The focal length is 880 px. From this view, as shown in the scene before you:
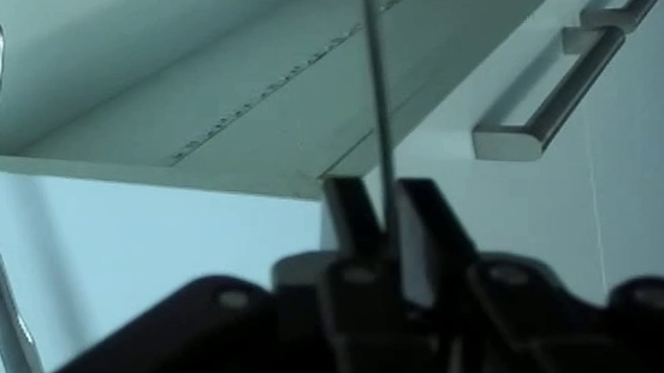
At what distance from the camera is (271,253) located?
0.39m

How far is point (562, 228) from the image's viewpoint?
60.6 cm

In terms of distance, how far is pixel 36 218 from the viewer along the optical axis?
0.46 meters

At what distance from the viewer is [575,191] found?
2.055 feet

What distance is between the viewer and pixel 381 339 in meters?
0.11

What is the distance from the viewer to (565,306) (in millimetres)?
124

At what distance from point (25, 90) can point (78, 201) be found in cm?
18.5

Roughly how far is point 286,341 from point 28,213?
374 mm

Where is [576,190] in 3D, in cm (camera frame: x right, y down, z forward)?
(16.2, 0.1, 62.6)

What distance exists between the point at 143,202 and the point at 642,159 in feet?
1.64

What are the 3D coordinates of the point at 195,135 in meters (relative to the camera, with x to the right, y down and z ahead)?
(-0.081, -0.030, 0.519)

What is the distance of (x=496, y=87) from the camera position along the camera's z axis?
1.586 ft

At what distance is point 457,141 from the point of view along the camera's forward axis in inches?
17.64

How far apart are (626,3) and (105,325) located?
44.2 cm

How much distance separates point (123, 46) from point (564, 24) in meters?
0.32

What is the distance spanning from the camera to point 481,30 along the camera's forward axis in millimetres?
530

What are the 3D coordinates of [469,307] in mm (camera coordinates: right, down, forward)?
(18, 16, 128)

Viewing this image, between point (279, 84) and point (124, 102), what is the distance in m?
0.12
